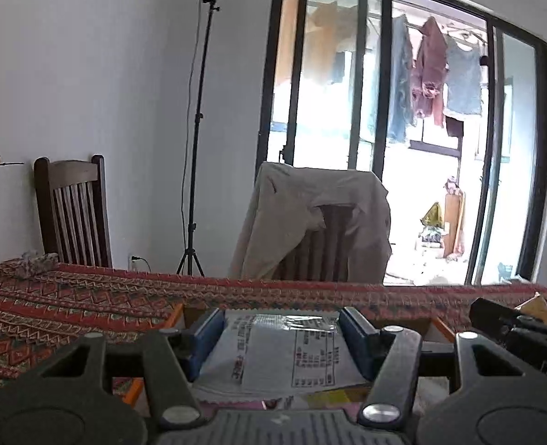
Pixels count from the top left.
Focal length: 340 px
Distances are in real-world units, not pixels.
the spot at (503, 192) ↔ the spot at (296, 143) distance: 1.718 metres
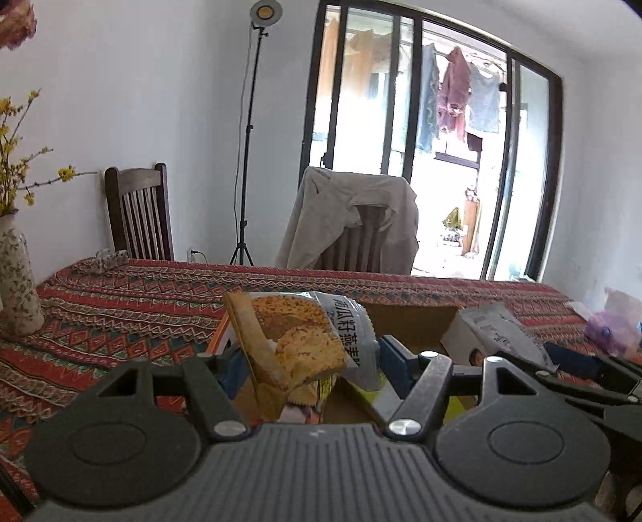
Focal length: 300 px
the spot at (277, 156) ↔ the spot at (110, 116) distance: 1.246 metres
